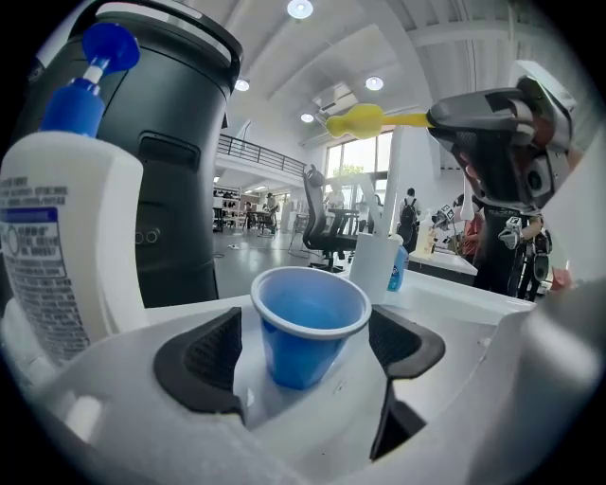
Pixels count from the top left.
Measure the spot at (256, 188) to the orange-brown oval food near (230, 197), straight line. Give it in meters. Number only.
not in this picture
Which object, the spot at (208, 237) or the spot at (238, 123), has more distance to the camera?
spot at (238, 123)
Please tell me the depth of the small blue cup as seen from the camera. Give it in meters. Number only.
0.10
